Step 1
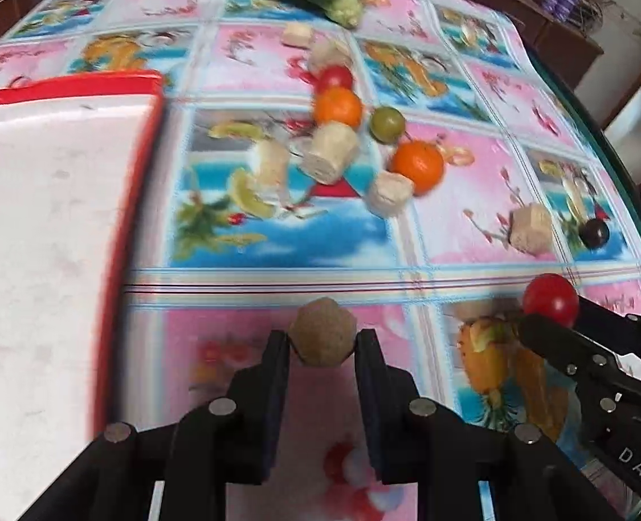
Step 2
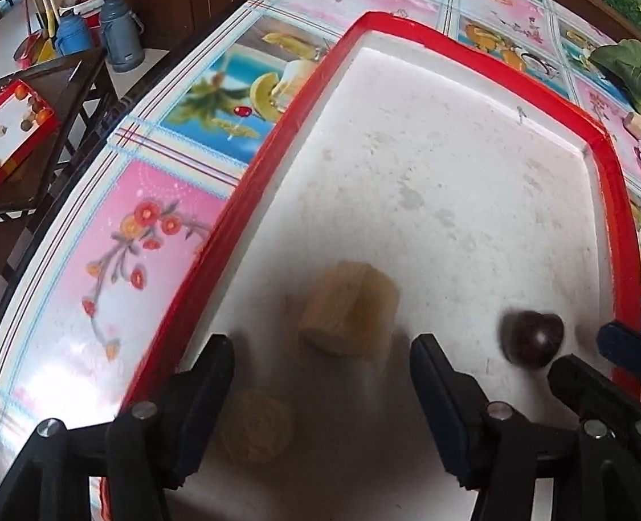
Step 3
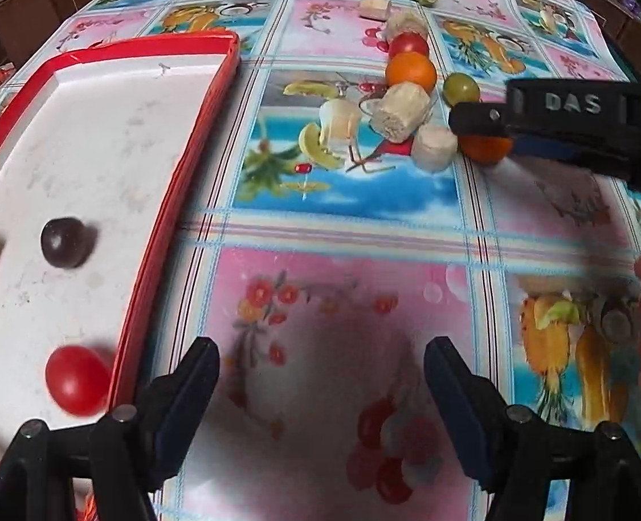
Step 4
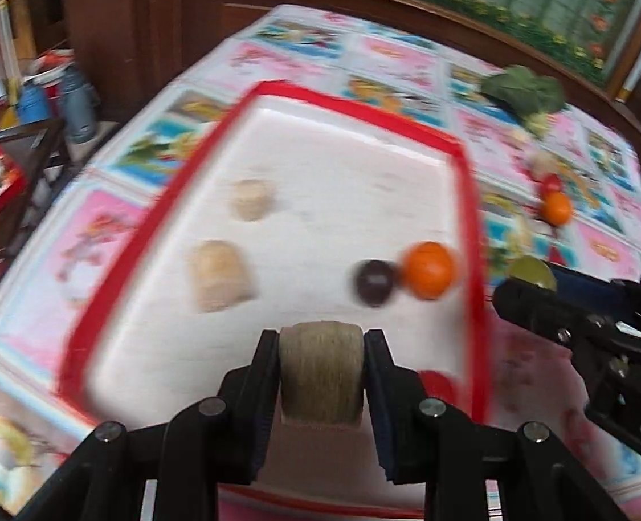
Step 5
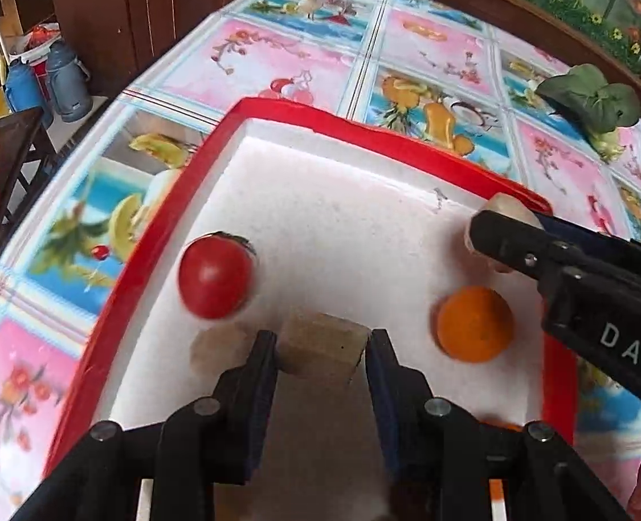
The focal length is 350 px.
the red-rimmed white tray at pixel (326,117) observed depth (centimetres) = 17.7
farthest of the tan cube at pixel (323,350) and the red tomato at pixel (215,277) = red tomato
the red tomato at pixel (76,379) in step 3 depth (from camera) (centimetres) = 10.7
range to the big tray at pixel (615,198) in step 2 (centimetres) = 16.4
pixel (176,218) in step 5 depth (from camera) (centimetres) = 14.7
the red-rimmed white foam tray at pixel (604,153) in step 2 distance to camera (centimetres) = 17.9
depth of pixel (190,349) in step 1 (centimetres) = 14.9
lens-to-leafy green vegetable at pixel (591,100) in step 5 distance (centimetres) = 26.8
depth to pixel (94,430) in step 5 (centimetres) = 6.2
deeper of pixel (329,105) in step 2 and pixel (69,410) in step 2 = pixel (329,105) in step 2
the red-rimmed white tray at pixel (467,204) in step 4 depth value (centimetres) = 24.8
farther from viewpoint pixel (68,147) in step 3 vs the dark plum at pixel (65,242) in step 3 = pixel (68,147) in step 3
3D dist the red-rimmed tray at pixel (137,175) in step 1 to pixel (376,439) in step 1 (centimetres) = 15.7
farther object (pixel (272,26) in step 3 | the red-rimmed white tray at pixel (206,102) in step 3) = pixel (272,26) in step 3
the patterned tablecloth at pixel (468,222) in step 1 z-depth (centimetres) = 21.8
